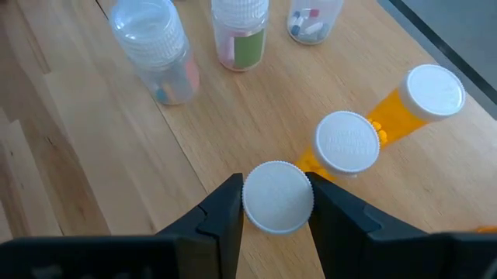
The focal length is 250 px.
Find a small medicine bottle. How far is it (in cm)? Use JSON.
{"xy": [241, 15], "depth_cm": 13.7}
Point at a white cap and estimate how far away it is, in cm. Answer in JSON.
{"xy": [276, 192], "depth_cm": 8.9}
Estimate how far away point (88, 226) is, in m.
0.271
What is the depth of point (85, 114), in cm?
31.3
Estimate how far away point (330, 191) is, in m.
0.084
